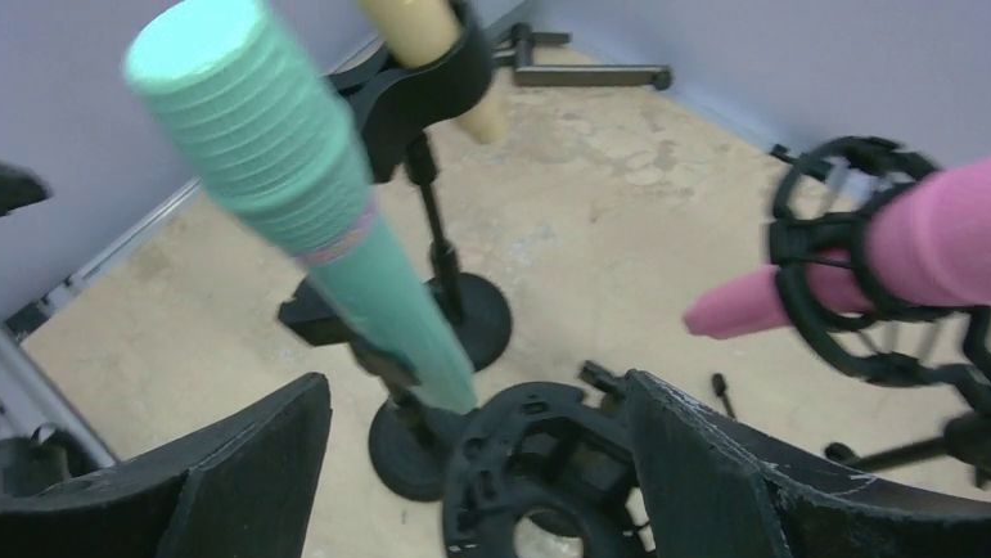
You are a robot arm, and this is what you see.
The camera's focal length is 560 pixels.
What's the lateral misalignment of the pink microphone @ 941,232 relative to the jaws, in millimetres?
right by 142

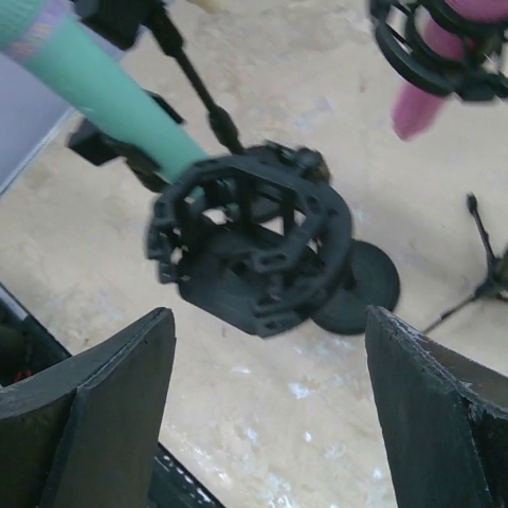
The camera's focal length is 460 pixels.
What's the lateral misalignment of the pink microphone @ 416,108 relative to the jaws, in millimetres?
right by 96

